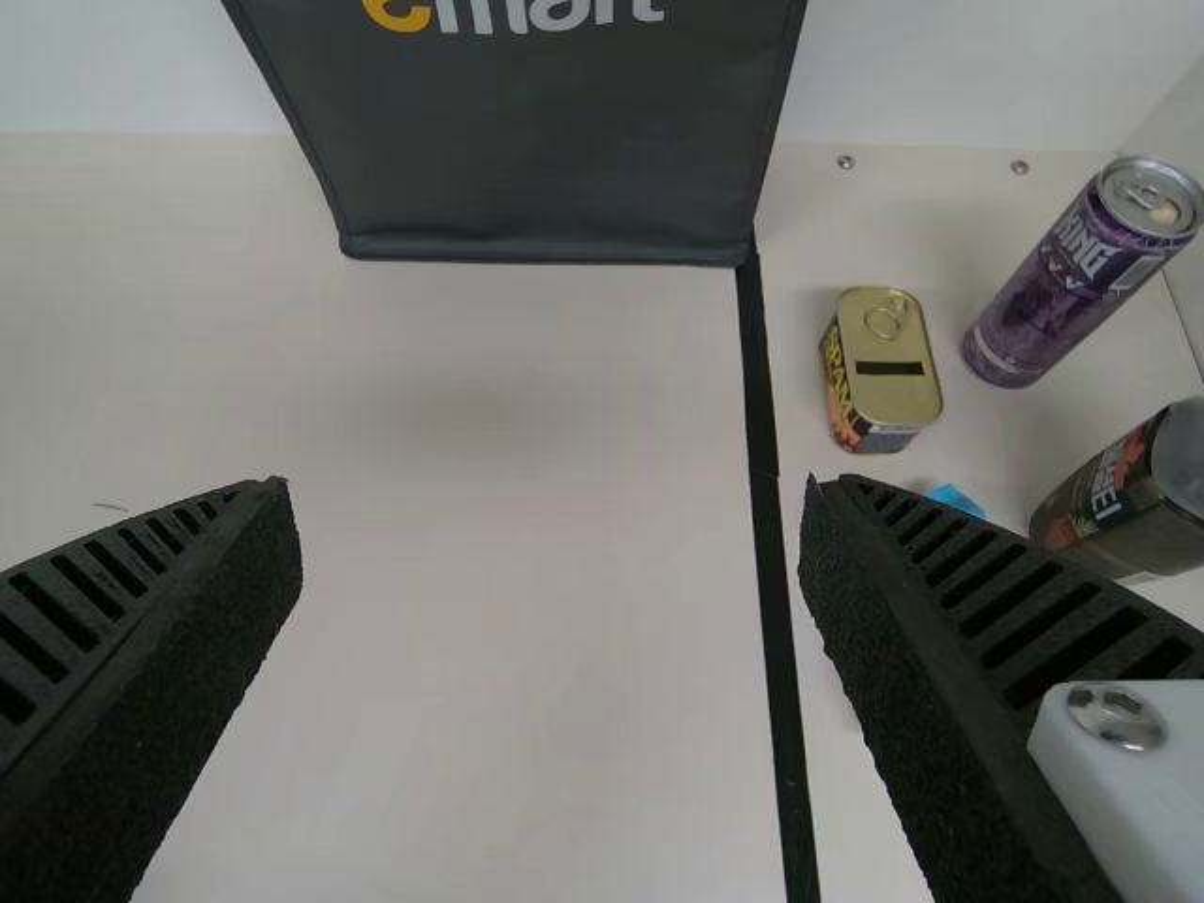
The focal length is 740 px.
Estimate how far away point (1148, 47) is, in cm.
52.5
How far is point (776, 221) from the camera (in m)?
0.565
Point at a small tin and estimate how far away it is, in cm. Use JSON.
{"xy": [885, 386], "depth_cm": 45.1}
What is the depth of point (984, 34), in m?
0.517
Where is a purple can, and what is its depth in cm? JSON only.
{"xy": [1139, 211], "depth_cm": 37.7}
